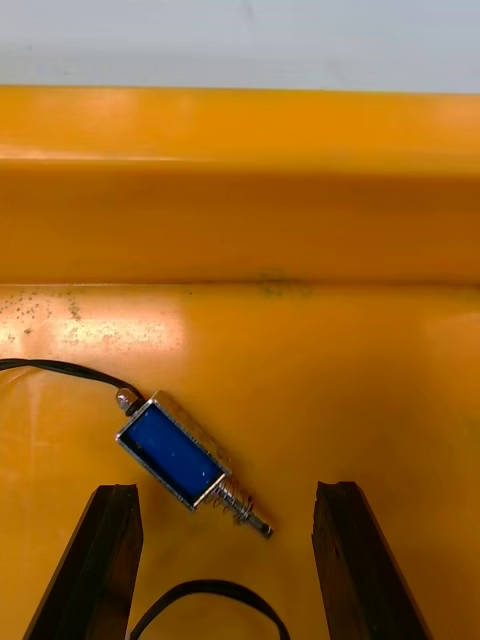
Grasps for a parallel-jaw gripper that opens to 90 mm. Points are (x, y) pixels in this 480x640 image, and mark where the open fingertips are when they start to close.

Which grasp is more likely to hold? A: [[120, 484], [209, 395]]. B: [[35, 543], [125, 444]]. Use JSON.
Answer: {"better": "A", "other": "finger_hits_object"}

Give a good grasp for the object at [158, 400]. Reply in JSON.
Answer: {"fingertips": [[132, 507], [228, 404]]}

